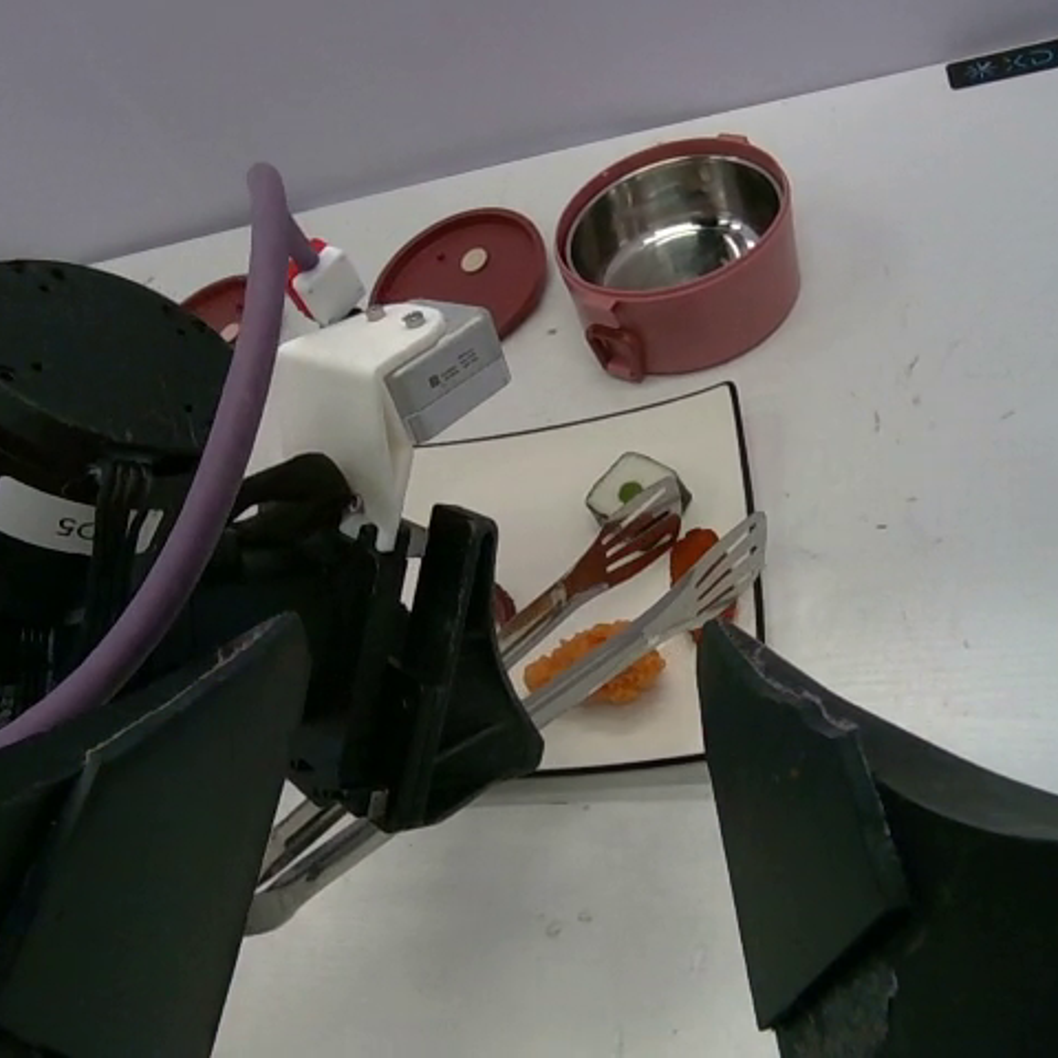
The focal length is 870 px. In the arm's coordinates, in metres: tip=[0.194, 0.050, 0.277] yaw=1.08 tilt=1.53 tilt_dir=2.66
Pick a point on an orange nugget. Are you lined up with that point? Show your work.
Orange nugget: pixel (651, 660)
Where the gripper would land, going straight down: (738, 949)
Gap right in the picture ≈ -0.018 m
Gap up in the picture ≈ 0.117 m
Picture right, in the arm's axes = (cos(yaw), sin(yaw)) = (cos(1.08), sin(1.08)) = (0.471, 0.882)
Picture up, in the arm's axes = (-sin(yaw), cos(yaw)) = (-0.882, 0.471)
Move = gap right × picture right + gap up × picture up = -0.018 × (0.471, 0.882) + 0.117 × (-0.882, 0.471) = (-0.112, 0.039) m
Target = tip + move = (0.194, 0.050) + (-0.112, 0.039) = (0.082, 0.089) m
Length of the move = √((-0.112)² + 0.039²) = 0.119 m
Lined up (within 0.02 m)? 0.119 ≥ 0.02, so no
